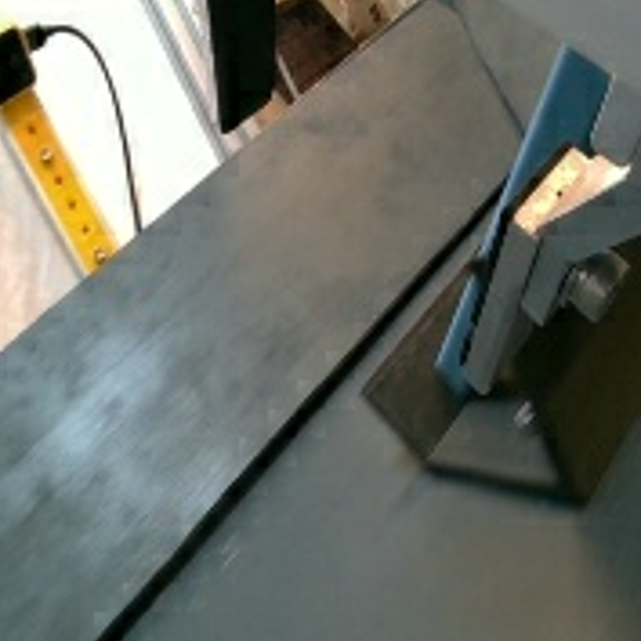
How much extra distance from the camera does pixel (x=74, y=12) have compared with pixel (x=436, y=602)?

Approx. 357 millimetres

Tell me: pixel (x=237, y=95) or the fixture at (x=631, y=367), which is nearer the camera?

Pixel (x=237, y=95)

What is the distance between the camera and pixel (x=403, y=237)?

Approx. 469 millimetres

does pixel (x=219, y=95) sit further than 280 millimetres away from the lens
Return a boolean.

False

How far from the camera would you say pixel (x=574, y=99) is?

Approx. 166 millimetres

Is distance camera to pixel (x=429, y=327) smaller than 540 millimetres? Return a boolean.

True

Work out how far the fixture at (x=631, y=367) is from pixel (x=436, y=602).

Approx. 96 millimetres

